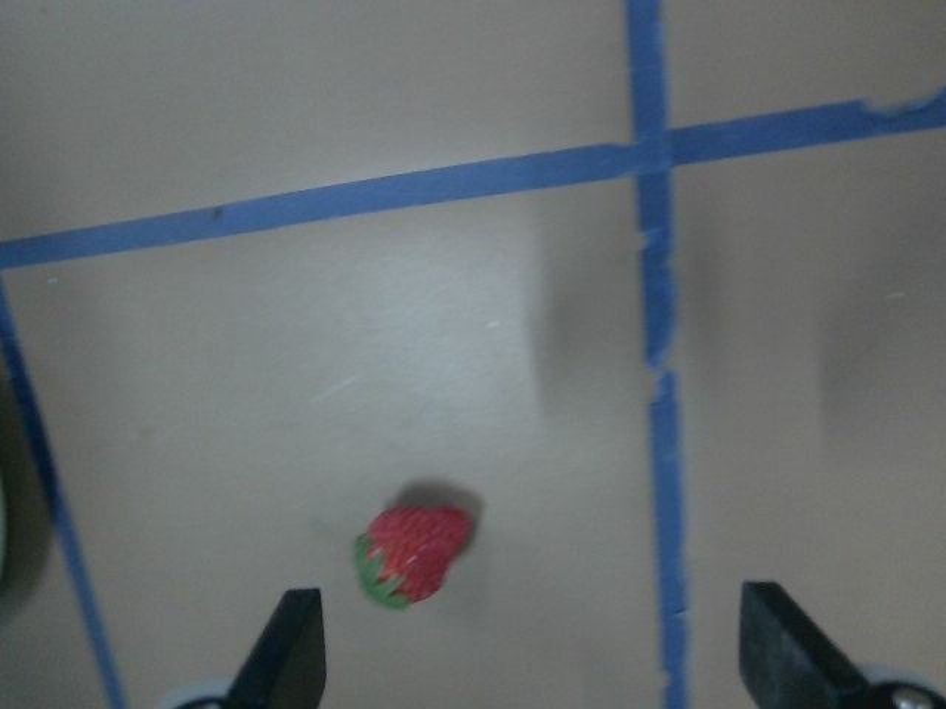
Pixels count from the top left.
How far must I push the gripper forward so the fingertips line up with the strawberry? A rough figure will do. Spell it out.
six centimetres

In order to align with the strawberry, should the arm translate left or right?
left

